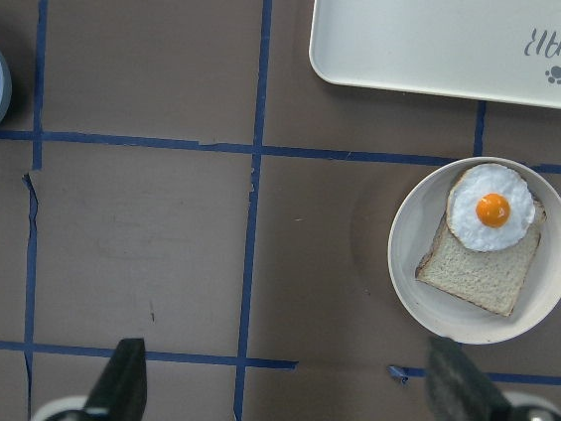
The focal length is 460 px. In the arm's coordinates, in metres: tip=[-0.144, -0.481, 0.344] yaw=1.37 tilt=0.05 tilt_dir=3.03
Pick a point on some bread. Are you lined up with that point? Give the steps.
Bread: pixel (487, 279)
Spot straight below the gripper: (259, 218)
Error right in the picture: about 0.243 m
Error up in the picture: about -0.066 m
Picture right, in the arm's axes = (cos(yaw), sin(yaw)) = (cos(1.37), sin(1.37)) = (0.199, 0.980)
Picture up, in the arm's axes = (-sin(yaw), cos(yaw)) = (-0.980, 0.199)
Move = error right * picture right + error up * picture up = 0.243 * (0.199, 0.980) + (-0.066) * (-0.980, 0.199) = (0.113, 0.225) m
New position = tip + move = (-0.144, -0.481) + (0.113, 0.225) = (-0.031, -0.256) m
Distance to move = sqrt(0.113^2 + 0.225^2) = 0.252 m
Lined up (within 0.02 m)? 0.252 >= 0.02, so no
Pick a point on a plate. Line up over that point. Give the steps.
Plate: pixel (447, 316)
Spot straight below the gripper: (259, 218)
Error right in the picture: about 0.205 m
Error up in the picture: about -0.108 m
Picture right, in the arm's axes = (cos(yaw), sin(yaw)) = (cos(1.37), sin(1.37)) = (0.199, 0.980)
Picture up, in the arm's axes = (-sin(yaw), cos(yaw)) = (-0.980, 0.199)
Move = error right * picture right + error up * picture up = 0.205 * (0.199, 0.980) + (-0.108) * (-0.980, 0.199) = (0.147, 0.179) m
New position = tip + move = (-0.144, -0.481) + (0.147, 0.179) = (0.003, -0.302) m
Distance to move = sqrt(0.147^2 + 0.179^2) = 0.232 m
Lined up already (within 0.02 m)? 0.232 >= 0.02, so no
